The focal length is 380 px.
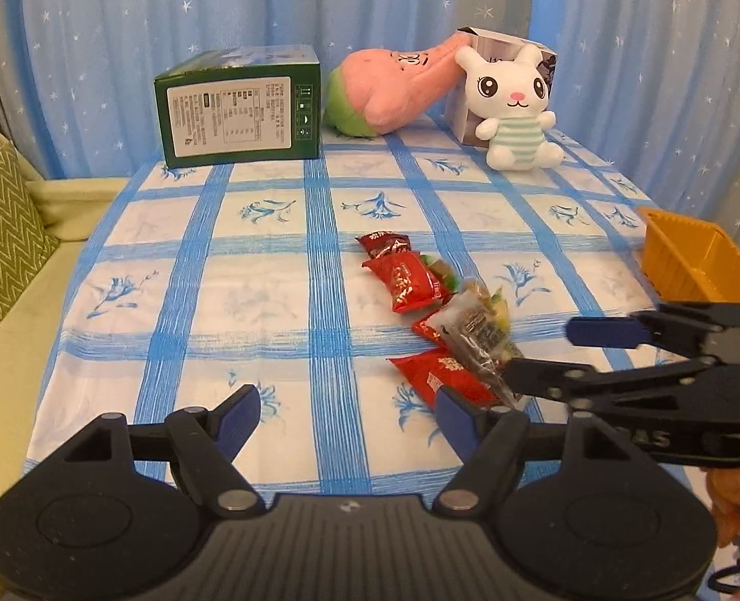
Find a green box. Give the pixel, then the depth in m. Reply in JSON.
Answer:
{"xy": [239, 113], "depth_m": 0.401}

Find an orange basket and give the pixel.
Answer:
(689, 253)

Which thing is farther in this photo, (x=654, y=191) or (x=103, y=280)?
(x=654, y=191)

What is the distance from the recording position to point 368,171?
1.481 feet

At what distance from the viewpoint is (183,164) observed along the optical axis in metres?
0.430

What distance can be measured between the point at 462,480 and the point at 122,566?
0.062 metres

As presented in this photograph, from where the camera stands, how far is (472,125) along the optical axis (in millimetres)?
531

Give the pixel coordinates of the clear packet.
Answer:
(480, 334)

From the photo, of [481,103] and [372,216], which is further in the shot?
[481,103]

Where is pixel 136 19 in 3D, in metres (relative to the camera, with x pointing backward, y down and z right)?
(-0.581, -0.673, -0.542)

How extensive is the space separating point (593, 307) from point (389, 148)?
1.140 ft

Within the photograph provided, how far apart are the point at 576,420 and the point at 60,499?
0.390 ft

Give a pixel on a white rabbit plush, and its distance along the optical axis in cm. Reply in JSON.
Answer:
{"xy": [514, 115], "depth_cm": 44.3}

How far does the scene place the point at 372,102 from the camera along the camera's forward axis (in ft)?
1.482

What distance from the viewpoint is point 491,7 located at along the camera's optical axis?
529 mm

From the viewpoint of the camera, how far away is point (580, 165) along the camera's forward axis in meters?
0.573

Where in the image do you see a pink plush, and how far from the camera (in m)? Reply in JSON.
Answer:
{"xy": [388, 93], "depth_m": 0.458}

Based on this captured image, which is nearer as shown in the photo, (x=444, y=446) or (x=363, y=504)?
(x=363, y=504)

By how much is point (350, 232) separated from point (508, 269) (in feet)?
0.500

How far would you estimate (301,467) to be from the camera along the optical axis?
7.78 inches

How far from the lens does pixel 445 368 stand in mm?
229

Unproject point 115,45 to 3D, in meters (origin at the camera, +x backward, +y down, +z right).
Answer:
(-0.626, -0.648, -0.627)
